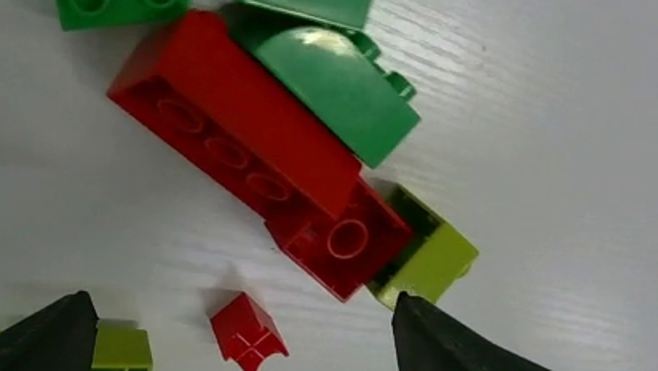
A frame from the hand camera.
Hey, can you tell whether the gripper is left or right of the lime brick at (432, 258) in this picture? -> Left.
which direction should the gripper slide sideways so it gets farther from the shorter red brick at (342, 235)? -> Left.
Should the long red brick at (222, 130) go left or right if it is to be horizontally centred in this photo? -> Right.
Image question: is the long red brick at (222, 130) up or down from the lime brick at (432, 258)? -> Up.
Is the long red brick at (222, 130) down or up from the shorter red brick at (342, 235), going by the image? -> Up.
